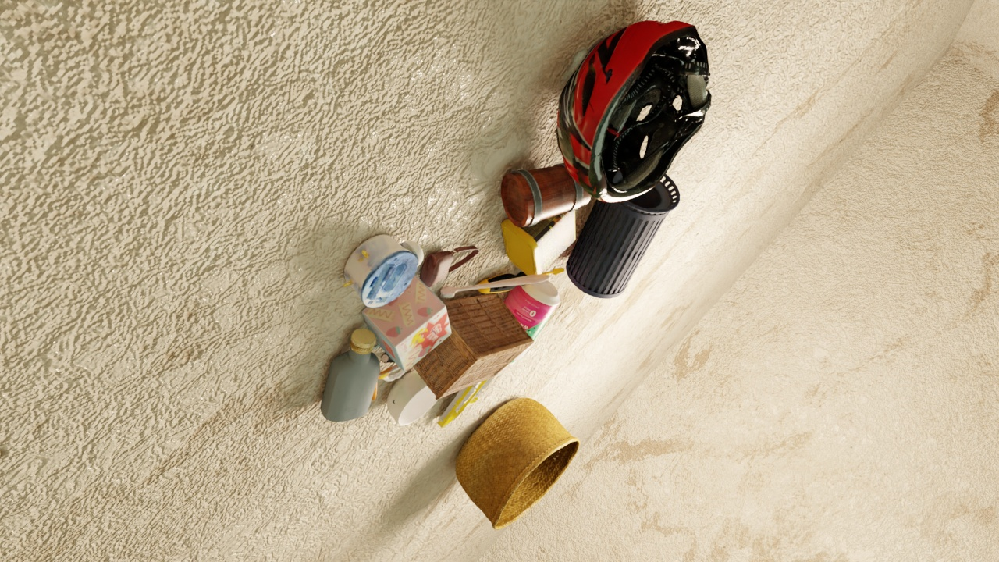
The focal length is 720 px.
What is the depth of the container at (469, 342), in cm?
117.8
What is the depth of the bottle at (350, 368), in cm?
104.6
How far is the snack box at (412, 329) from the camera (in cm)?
103.4
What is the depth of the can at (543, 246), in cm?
116.8
